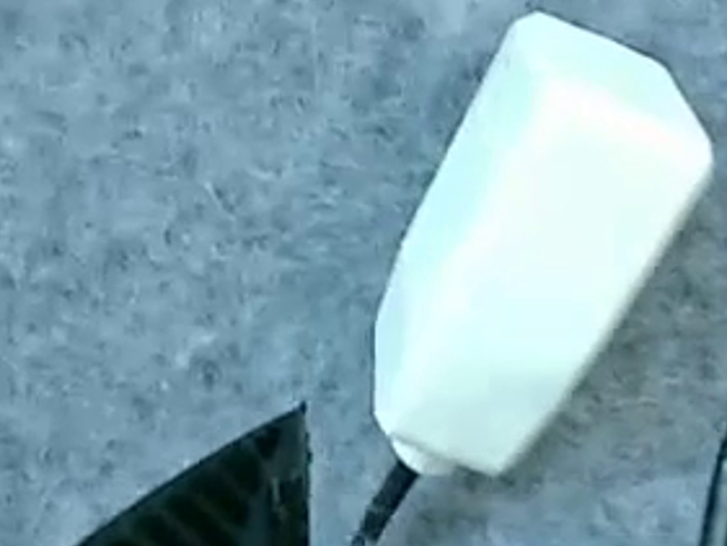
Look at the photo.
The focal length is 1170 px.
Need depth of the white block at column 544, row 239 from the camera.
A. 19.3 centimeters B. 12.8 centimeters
B. 12.8 centimeters
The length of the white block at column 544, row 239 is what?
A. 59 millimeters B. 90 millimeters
A. 59 millimeters
